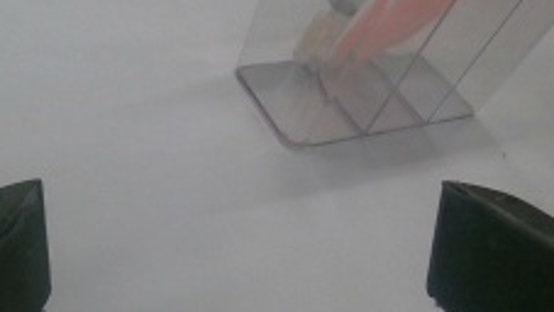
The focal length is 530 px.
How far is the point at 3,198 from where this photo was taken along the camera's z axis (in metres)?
0.081

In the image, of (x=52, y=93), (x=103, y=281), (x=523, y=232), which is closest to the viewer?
(x=523, y=232)

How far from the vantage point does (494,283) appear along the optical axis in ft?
0.285

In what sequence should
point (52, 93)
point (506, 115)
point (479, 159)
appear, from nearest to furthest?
1. point (52, 93)
2. point (479, 159)
3. point (506, 115)

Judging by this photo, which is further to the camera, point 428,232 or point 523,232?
point 428,232

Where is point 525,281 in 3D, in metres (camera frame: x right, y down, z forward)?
(0.035, 0.018, 0.082)

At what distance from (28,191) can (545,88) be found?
35.1cm

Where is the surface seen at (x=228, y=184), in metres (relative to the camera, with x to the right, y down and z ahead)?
(-0.020, 0.012, 0.217)

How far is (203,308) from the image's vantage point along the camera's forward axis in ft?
0.569

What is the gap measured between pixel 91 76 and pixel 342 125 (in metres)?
0.116

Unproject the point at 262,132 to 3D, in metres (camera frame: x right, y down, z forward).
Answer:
(-0.008, -0.010, 0.247)

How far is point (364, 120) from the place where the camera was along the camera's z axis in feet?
0.833

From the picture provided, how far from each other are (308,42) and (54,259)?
132 mm

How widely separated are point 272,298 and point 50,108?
0.395ft

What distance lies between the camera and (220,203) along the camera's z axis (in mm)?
208

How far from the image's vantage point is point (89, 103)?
0.731 feet

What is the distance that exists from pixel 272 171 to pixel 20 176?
10.3 cm

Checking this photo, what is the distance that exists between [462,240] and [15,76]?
0.197 metres

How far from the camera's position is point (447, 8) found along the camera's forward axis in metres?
0.219

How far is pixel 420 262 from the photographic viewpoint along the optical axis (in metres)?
0.224

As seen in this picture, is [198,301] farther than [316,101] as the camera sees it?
No

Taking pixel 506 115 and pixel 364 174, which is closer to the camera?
pixel 364 174

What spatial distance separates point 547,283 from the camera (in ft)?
0.257
